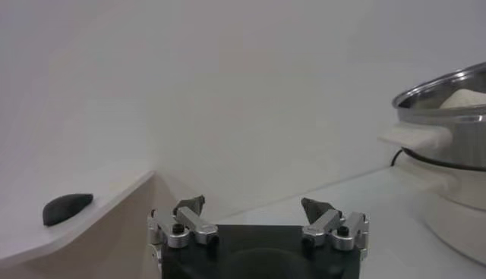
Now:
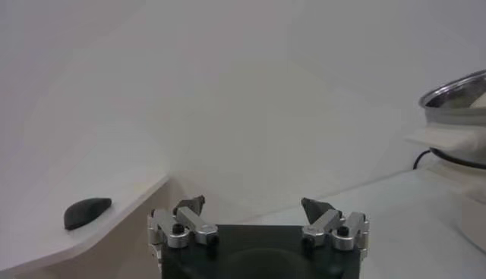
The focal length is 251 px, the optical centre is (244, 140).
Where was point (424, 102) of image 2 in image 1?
[397, 103]
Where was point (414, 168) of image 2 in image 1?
[391, 165]
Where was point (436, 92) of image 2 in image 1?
[408, 93]
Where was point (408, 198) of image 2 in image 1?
[383, 194]
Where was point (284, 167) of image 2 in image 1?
[267, 164]
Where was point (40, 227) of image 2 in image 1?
[18, 223]
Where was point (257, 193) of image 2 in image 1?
[241, 189]
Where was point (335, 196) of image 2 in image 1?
[316, 192]
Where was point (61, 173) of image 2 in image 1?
[41, 168]
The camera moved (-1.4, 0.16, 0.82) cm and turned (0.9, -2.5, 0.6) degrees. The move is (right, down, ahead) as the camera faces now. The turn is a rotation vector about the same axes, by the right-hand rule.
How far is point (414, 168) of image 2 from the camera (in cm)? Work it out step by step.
Same point in image 1: (391, 165)
Lens distortion: small
Corrected for the turn = (391, 165) rotated by (-0.9, 2.5, -0.6) degrees = (407, 168)
Parallax in x = 407 - 414 = -7 px, too small to triangulate
Depth: about 63.6 cm
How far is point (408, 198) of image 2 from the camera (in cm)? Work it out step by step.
Same point in image 1: (383, 194)
Lens distortion: small
Corrected for the turn = (383, 194) rotated by (-0.9, 2.5, -0.6) degrees = (399, 198)
Parallax in x = 399 - 408 = -9 px, too small to triangulate
Depth: about 52.7 cm
